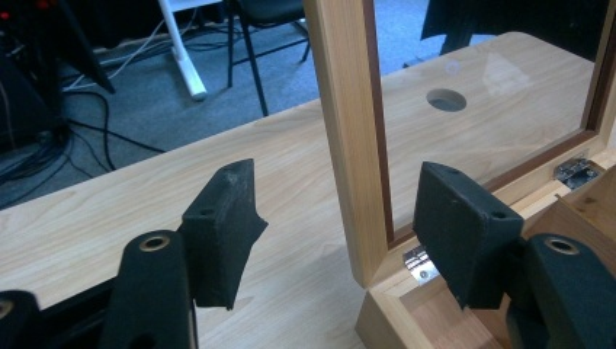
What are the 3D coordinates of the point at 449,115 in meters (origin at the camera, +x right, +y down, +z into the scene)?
(0.082, -0.033, 0.179)

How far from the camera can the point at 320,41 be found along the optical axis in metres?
0.12

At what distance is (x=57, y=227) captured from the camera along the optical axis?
0.953 ft

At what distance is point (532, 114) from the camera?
0.682 ft

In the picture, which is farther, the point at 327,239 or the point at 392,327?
the point at 327,239

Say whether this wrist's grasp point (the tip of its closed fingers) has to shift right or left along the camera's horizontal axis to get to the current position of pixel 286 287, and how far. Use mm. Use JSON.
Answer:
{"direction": "left", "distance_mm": 26}

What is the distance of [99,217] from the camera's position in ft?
0.97

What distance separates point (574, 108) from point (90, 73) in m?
1.49

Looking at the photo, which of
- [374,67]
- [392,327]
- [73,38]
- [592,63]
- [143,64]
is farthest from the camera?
[143,64]

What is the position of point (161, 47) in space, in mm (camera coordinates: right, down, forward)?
(-766, -672, 1658)

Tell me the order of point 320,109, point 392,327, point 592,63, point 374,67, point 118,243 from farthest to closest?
point 320,109 > point 118,243 > point 592,63 > point 392,327 > point 374,67

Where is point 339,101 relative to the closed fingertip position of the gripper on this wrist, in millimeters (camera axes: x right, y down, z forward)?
(2, -36, 14)

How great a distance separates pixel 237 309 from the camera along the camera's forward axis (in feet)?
0.78

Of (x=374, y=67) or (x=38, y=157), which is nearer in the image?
(x=374, y=67)

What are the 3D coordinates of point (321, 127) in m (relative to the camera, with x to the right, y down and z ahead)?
(0.018, -0.055, 0.372)

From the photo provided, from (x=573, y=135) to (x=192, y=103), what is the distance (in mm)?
1358

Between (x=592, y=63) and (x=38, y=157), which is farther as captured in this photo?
(x=38, y=157)

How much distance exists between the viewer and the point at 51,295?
24.8 centimetres

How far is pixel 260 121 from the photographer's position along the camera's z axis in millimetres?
382

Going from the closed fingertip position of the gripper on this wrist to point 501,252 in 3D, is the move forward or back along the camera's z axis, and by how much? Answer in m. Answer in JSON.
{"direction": "back", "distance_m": 0.039}

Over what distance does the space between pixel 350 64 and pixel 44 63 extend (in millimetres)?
1651

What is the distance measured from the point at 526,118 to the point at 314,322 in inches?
8.02

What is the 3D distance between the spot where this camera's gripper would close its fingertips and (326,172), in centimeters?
21.5

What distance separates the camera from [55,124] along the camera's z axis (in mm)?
1205

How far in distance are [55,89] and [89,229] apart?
4.536 feet

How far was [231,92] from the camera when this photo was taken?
1408 millimetres

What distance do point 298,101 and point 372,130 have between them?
4.077 feet
